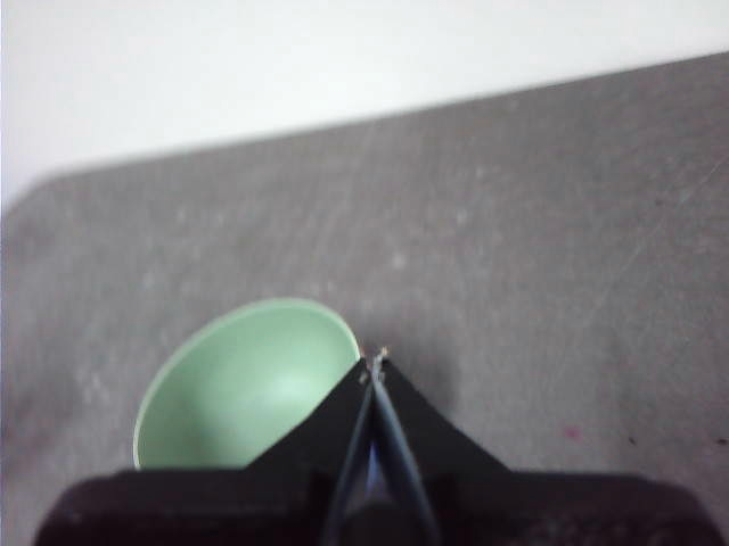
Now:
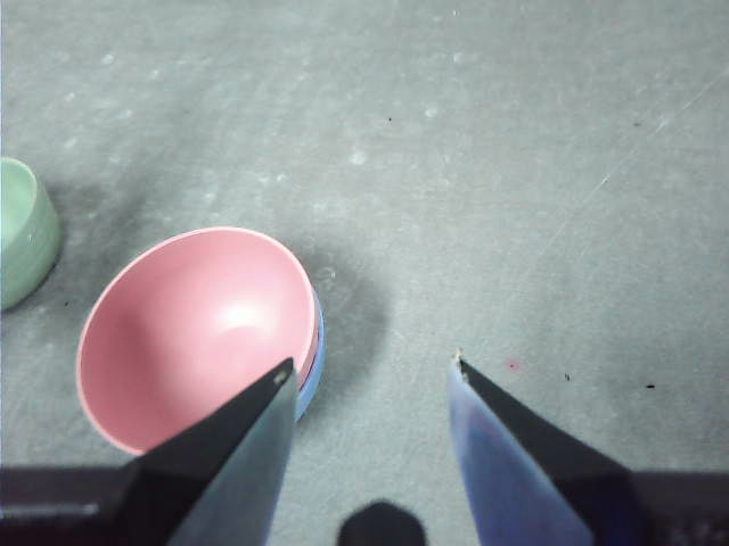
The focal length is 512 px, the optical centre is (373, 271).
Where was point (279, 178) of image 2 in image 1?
[329, 284]
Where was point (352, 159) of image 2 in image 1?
[394, 263]
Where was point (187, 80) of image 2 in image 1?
[248, 219]
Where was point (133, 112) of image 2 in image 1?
[203, 249]
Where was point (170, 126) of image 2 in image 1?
[233, 257]
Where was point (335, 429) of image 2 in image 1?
hidden
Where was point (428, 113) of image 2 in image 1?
[459, 218]
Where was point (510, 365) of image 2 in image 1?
[571, 433]
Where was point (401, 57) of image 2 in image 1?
[430, 178]
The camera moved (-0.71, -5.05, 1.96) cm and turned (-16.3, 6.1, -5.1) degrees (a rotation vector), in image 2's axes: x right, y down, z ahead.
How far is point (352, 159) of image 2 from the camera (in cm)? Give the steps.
In image 1: (394, 263)
Lens distortion: small
Without the rotation = (394, 263) rotated by (16.3, -6.1, 5.1) degrees = (346, 112)
Parallax in y = 112 - 159 = -47 px
Pixels from centre = 112 - 271 = -159 px
Depth = (focal length * move down - pixels from centre * move ahead) / parallax = (512 * (-5.05) - (-159) * 1.96) / (-47) = (-2585.6 - (-311.64)) / (-47) = -2273.96 / (-47) = 48.4 cm
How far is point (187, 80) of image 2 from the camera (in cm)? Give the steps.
In image 1: (248, 219)
Lens distortion: small
Without the rotation = (248, 219) rotated by (16.3, -6.1, 5.1) degrees = (188, 43)
Parallax in y = 43 - 80 = -37 px
Pixels from centre = 43 - 271 = -228 px
Depth = (focal length * move down - pixels from centre * move ahead) / parallax = (512 * (-5.05) - (-228) * 1.96) / (-37) = (-2585.6 - (-446.88)) / (-37) = -2138.72 / (-37) = 57.8 cm
